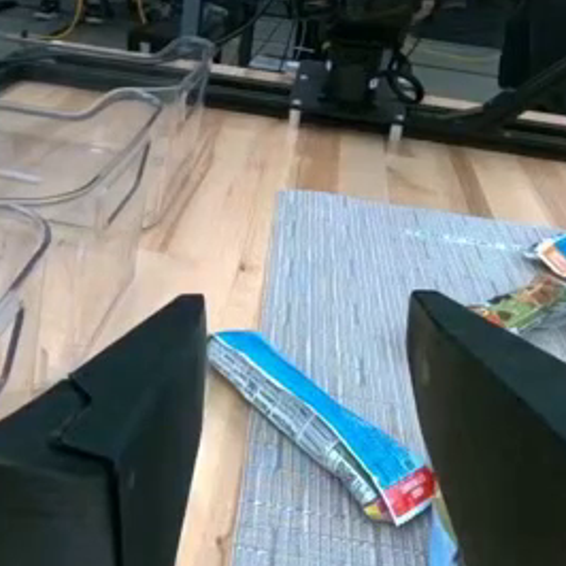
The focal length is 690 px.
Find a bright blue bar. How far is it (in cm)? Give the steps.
Pixel: (322, 424)
Edges: (228, 330), (419, 514)
Apparent size = sqrt((419 - 228)**2 + (514 - 330)**2) = 265 px
Actual size ~ 12.5 cm
Depth = focal length * actual size / apparent size = 690 * 12.5 / 265 = 32.5 cm
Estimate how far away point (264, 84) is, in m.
0.798
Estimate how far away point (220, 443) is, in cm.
31.3
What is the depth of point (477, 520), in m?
0.082
